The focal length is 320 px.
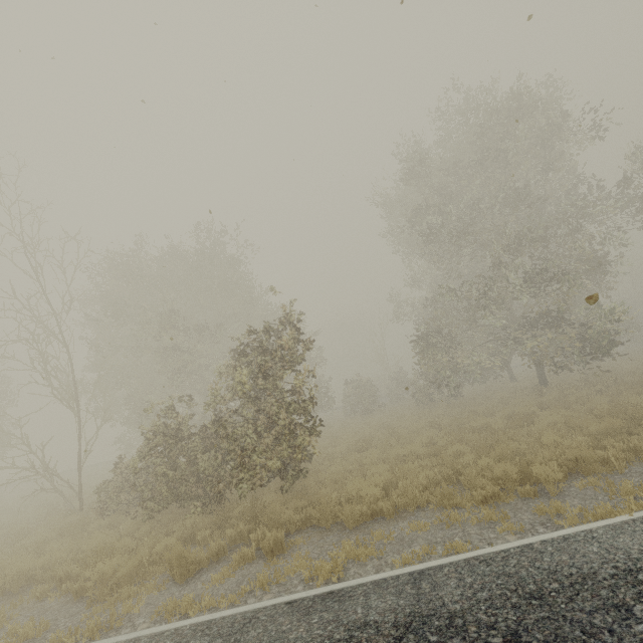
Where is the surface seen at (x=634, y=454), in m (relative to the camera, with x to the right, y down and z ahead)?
(7.05, 3.00, 7.24)

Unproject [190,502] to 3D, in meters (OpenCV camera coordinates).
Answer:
(-4.24, 5.87, 10.41)

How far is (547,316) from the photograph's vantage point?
16578mm

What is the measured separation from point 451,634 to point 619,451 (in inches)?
249

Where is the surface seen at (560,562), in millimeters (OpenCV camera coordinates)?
(3027, 3052, 4078)

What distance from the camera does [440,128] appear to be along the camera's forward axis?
20.5m

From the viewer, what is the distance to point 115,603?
19.7 feet

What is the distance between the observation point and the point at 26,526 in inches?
502

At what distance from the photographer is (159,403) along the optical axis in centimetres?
956

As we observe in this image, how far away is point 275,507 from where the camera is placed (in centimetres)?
737

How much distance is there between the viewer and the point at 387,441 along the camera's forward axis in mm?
12789

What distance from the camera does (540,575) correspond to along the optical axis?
3.92m

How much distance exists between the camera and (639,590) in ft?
11.0

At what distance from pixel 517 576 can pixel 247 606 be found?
3.74m

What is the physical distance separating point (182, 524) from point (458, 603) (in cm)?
760

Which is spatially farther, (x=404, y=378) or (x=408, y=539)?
(x=404, y=378)

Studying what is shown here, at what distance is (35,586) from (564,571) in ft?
33.7

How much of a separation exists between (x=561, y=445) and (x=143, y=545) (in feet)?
33.9

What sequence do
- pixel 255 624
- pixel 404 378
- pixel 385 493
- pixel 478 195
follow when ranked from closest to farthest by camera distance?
1. pixel 255 624
2. pixel 385 493
3. pixel 478 195
4. pixel 404 378

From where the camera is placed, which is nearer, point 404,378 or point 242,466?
point 242,466

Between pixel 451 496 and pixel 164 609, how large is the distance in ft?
18.3

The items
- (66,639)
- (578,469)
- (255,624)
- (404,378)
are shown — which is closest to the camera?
(255,624)

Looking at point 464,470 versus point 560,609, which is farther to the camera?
point 464,470
